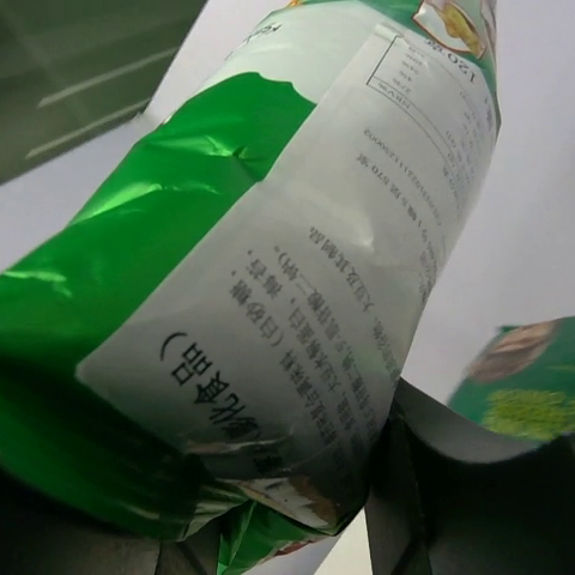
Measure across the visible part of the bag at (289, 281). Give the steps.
Real size ≈ 6.6 cm
Opposite edges: (152, 133), (392, 392)
Size in the image = √((392 - 152)² + (392 - 133)²) = 353 px
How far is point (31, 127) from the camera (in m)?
1.810
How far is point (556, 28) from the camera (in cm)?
42.1
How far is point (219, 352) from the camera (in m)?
0.065
